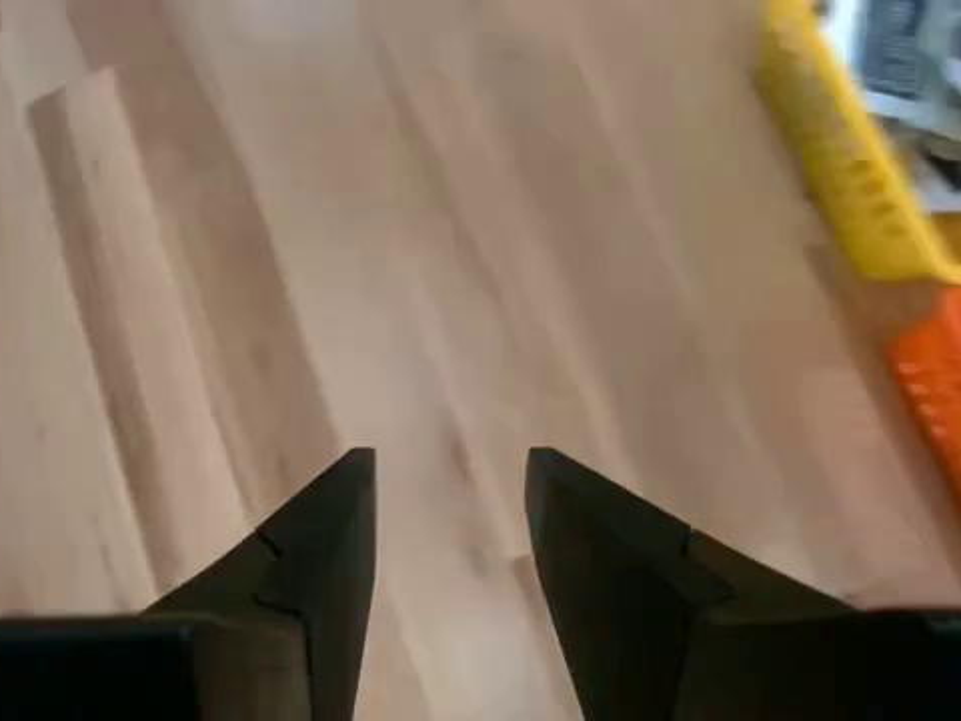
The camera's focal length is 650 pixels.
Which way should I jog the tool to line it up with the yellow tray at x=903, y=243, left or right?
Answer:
right
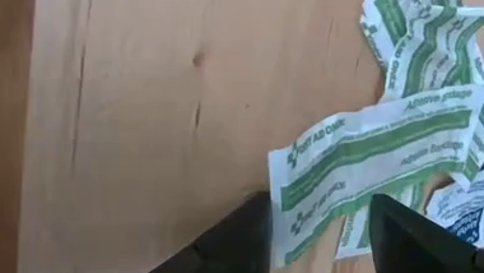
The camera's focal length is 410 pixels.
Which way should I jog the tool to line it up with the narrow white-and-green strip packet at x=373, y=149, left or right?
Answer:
right
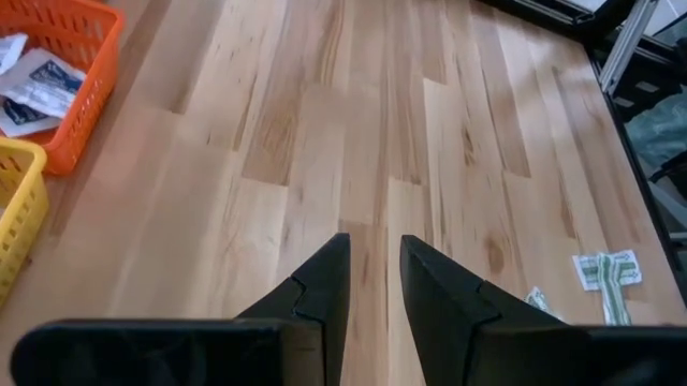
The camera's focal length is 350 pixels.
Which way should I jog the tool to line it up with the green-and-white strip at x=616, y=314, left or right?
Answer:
right
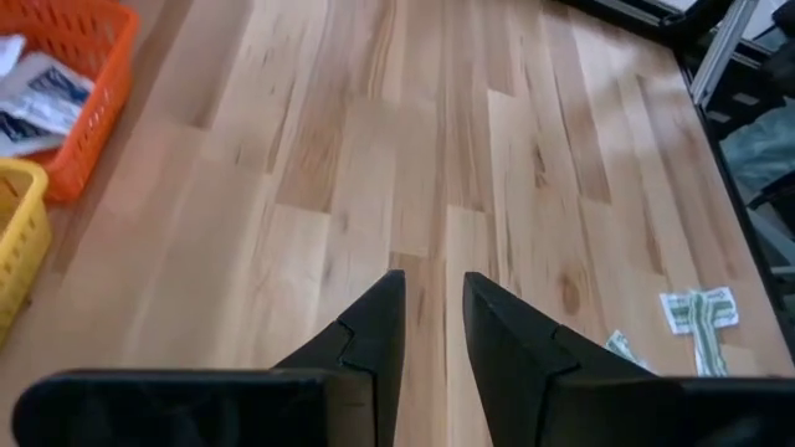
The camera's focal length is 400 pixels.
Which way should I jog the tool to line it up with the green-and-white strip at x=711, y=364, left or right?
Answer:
right
